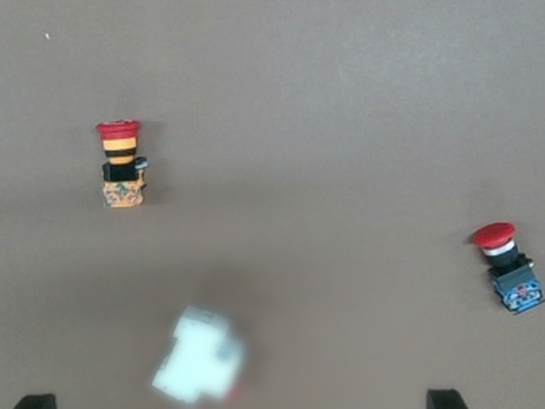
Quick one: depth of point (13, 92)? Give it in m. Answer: 0.585m
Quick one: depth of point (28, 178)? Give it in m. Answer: 0.597m
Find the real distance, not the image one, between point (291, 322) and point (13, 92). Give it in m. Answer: 0.341m
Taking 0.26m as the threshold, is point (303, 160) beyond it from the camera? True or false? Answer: true
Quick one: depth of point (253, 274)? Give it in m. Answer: 0.602m
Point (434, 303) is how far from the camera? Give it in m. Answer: 0.597m
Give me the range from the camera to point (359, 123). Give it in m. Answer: 0.574m
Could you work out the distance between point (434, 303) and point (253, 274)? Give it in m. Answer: 0.174m
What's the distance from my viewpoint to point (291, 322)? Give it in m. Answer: 0.607m
